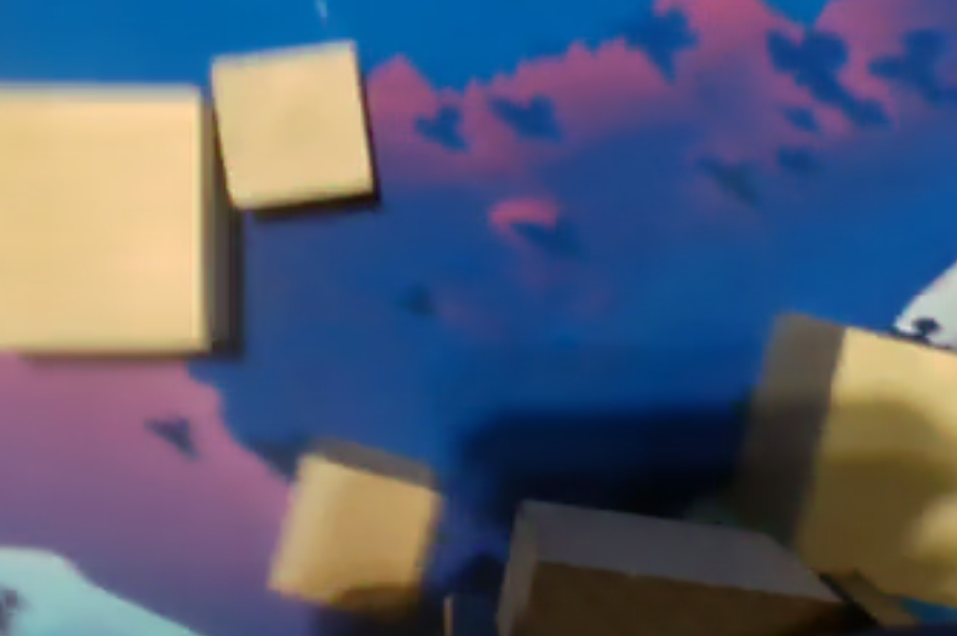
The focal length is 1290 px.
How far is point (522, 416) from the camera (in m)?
0.30
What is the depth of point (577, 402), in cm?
30.5
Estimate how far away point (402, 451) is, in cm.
30.4
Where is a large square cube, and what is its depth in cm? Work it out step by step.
Location: (84, 259)
Opposite edges: (83, 90), (83, 353)
Size in the image = 353 - 90 = 263 px
Real size ≈ 5.1 cm
Depth = focal length · real size / size in the image = 1290 · 5.1 / 263 = 25.0 cm
